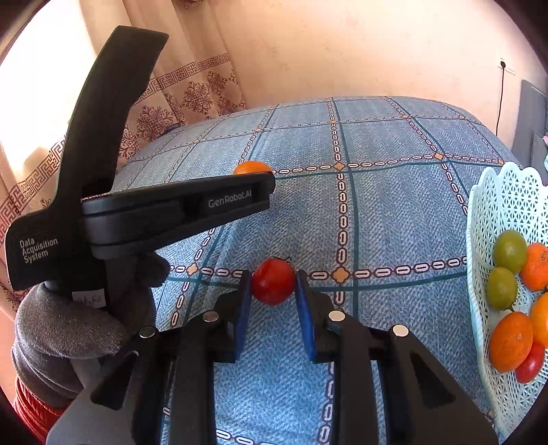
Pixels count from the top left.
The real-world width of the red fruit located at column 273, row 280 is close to 0.023 meters.
